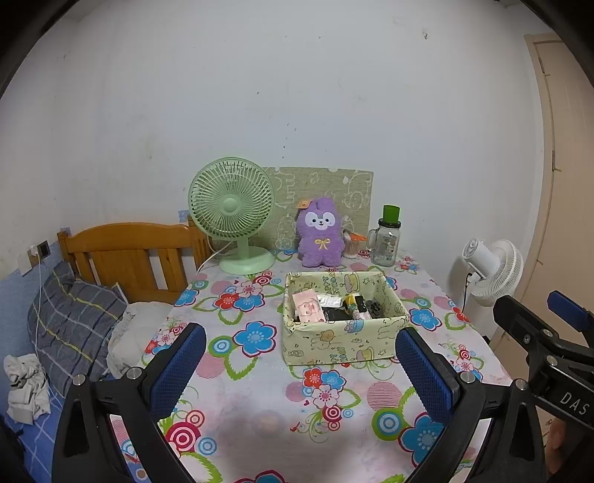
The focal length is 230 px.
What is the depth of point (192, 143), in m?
0.637
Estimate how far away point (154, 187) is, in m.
0.688
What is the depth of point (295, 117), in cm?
62.3
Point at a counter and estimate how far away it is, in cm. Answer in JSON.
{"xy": [259, 390], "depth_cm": 30.5}
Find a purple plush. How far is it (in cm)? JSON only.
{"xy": [321, 234], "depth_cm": 66.6}
